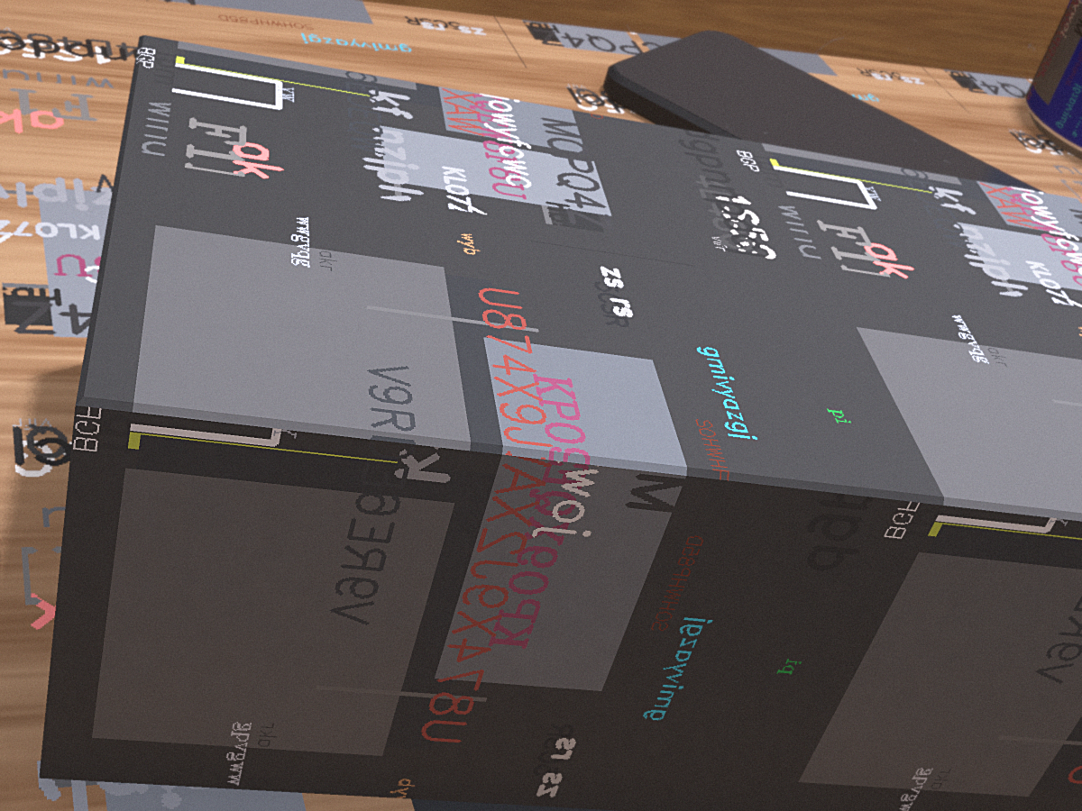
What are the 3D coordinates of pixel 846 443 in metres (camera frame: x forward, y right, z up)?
(0.210, 0.041, -0.005)

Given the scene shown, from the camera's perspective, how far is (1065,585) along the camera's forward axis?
219 mm

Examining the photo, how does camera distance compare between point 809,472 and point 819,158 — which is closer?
point 809,472

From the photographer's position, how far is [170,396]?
0.597 feet

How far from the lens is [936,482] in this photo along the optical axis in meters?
0.21

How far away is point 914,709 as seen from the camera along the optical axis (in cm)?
23.1

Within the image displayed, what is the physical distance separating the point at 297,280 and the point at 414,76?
0.770ft

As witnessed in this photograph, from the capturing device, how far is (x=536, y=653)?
213 millimetres

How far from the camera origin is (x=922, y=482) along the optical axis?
8.17 inches

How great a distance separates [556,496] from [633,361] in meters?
0.03

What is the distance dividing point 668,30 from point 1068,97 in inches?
5.45

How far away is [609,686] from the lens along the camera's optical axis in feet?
0.72

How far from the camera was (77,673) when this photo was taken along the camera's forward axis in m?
0.20

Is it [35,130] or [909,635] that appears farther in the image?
[35,130]

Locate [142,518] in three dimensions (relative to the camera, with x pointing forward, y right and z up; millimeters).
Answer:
(189, -49, -14)

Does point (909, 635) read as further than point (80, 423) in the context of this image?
Yes

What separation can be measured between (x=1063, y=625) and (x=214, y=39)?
0.29 metres
